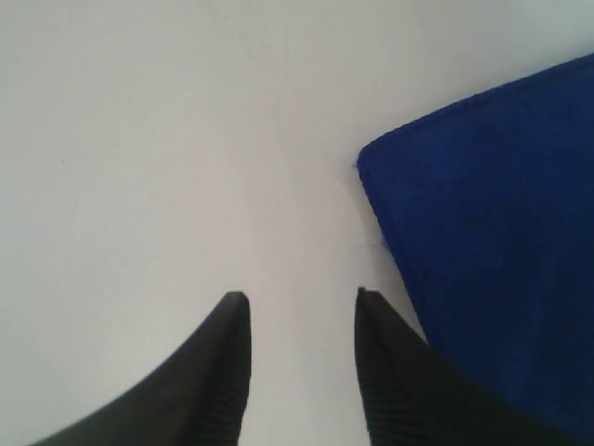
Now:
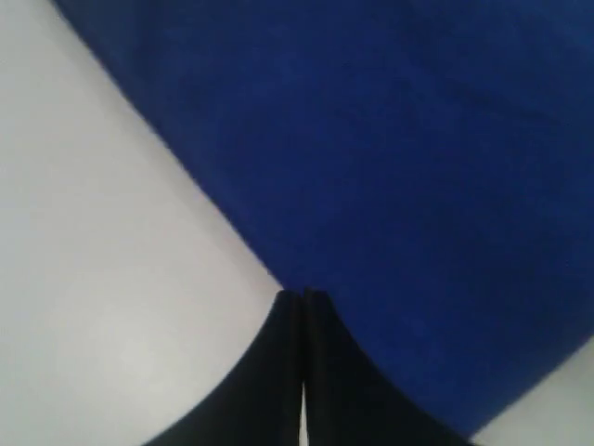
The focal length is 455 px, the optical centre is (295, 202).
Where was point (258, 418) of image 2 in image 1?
on the gripper
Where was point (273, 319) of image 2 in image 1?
on the gripper
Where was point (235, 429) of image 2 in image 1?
on the gripper
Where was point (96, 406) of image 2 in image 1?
out of view
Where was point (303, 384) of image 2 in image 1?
on the gripper
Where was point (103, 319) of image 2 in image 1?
out of view
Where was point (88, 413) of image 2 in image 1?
out of view
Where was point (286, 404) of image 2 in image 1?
on the gripper
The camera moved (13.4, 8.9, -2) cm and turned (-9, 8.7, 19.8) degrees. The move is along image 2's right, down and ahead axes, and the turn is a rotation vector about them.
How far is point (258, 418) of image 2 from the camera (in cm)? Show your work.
Match in image 1: it moves with the camera, so can't triangulate
Depth ≈ 6.5 cm
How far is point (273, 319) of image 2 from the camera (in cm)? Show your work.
Match in image 1: it moves with the camera, so can't triangulate
Depth ≈ 9.8 cm
